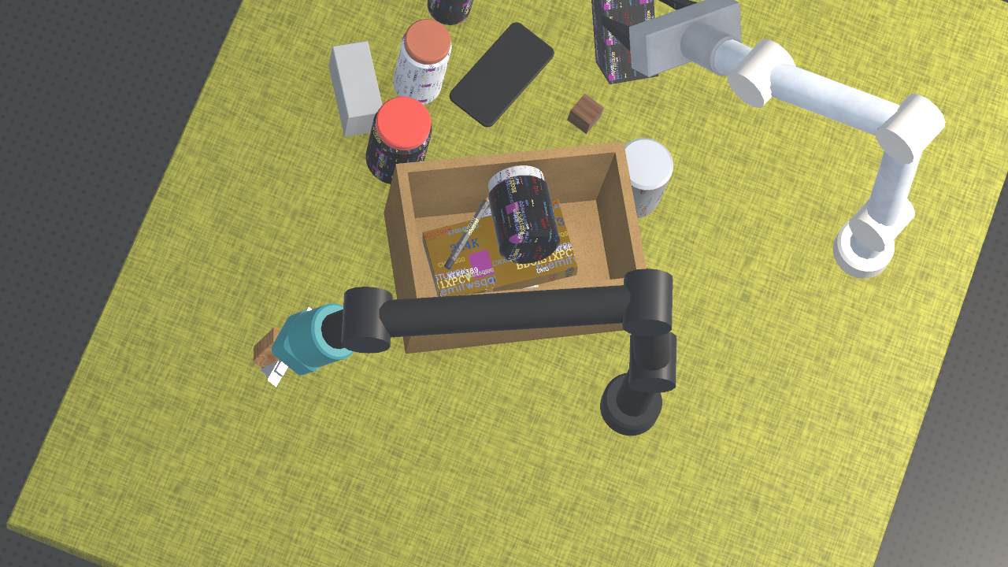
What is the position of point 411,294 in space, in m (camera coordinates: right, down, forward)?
(-0.118, 0.014, 4.271)

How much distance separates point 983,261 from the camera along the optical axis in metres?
5.234

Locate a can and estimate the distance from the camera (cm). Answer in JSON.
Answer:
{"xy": [648, 172], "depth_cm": 439.5}

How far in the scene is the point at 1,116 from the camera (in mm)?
5113

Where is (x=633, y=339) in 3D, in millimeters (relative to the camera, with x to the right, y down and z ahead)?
(160, 69, 4121)

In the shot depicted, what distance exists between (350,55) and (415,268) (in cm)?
36.3

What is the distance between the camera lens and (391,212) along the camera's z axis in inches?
172.12

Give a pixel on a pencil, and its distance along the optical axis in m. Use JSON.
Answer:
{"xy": [467, 234], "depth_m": 4.327}

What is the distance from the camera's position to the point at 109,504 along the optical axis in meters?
4.260

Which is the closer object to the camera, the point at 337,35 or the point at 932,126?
the point at 932,126

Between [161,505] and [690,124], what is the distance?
2.942 feet

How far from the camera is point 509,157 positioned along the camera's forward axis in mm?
4312

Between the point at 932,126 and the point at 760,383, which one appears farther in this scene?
the point at 760,383

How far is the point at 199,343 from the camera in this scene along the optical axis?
4351mm

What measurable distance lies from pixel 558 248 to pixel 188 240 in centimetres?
49.0

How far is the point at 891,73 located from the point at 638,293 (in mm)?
781

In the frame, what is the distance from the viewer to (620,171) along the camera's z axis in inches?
170.28

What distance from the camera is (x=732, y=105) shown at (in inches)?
179.78
